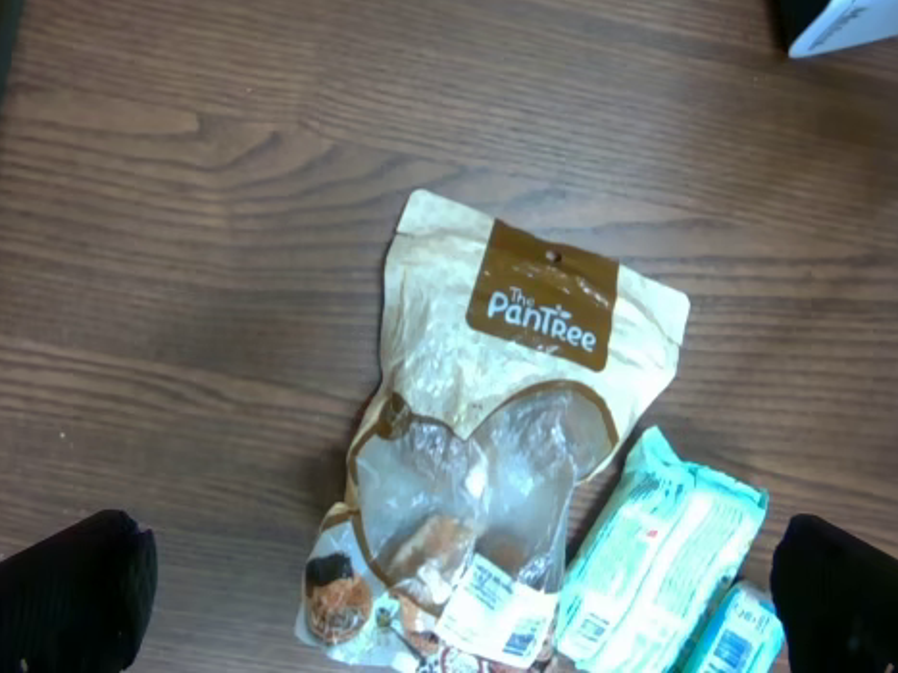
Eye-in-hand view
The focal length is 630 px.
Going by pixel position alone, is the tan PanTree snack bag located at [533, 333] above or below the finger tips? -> Above
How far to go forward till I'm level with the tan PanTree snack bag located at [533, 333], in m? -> ~0.185 m
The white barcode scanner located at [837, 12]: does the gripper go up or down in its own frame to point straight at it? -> Up
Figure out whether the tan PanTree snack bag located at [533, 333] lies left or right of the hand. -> Right
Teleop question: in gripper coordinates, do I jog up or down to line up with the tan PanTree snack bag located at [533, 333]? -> Down
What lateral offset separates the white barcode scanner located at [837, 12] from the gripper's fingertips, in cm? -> 18.3 cm to the right
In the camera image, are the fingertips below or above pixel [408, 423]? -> Below
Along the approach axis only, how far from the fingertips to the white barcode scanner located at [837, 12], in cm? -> ~25.4 cm
